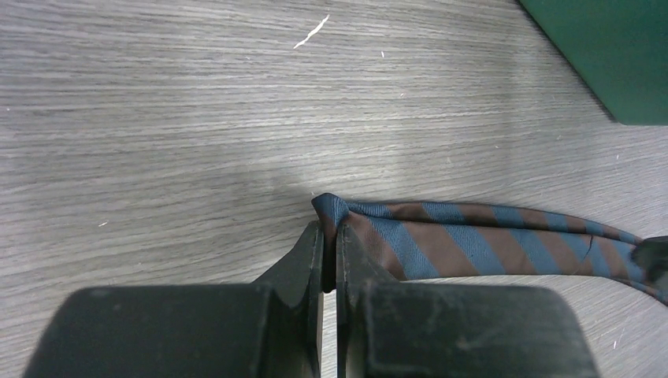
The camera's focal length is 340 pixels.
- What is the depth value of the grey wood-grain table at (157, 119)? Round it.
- 14 cm.
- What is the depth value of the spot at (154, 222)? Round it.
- 15 cm.
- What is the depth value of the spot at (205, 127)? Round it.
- 15 cm.
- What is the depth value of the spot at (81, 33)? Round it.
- 13 cm.
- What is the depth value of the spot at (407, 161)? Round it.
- 20 cm.
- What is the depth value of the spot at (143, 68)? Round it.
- 14 cm.
